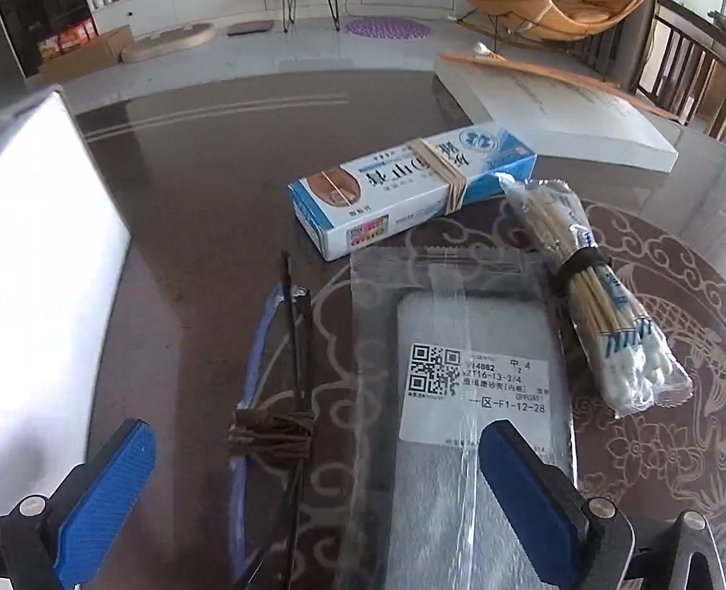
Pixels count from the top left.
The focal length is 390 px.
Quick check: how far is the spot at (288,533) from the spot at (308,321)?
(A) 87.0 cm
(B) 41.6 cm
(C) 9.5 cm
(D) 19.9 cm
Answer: (C) 9.5 cm
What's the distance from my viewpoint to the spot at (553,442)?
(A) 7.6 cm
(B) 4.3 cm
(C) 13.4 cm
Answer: (C) 13.4 cm
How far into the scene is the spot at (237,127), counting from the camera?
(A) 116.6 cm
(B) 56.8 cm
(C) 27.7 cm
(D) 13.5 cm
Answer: (C) 27.7 cm
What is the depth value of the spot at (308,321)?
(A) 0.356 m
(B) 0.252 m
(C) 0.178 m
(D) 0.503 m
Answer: (C) 0.178 m
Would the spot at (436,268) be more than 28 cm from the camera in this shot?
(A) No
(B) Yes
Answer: (A) No
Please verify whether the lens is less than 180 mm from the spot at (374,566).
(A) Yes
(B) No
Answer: (A) Yes
